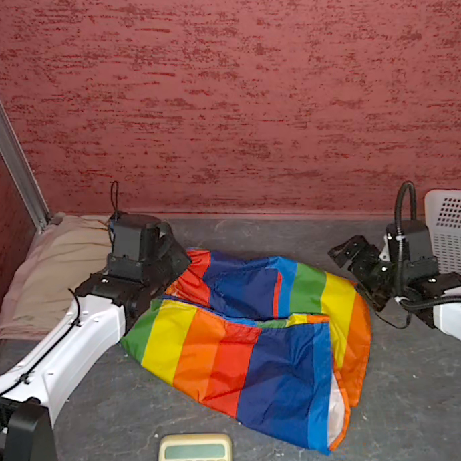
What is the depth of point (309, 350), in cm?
96.7
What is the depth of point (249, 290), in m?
0.986
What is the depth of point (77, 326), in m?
0.556
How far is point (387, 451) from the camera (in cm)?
87.1
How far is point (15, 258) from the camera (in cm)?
111.1
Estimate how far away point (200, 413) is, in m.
0.915
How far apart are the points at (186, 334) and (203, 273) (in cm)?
12.6
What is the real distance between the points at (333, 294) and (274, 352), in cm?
17.6
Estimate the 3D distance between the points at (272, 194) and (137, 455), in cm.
68.3
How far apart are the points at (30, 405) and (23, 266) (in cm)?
73.0
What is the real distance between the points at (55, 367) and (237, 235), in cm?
76.3
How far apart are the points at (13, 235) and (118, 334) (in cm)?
69.1
